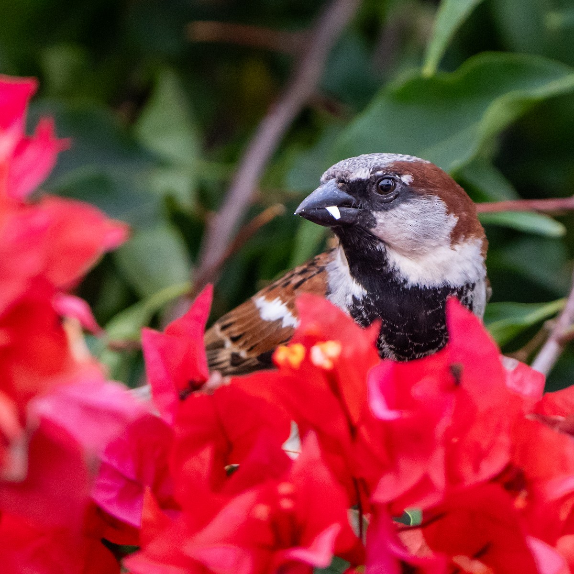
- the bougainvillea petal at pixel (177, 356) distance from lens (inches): 8
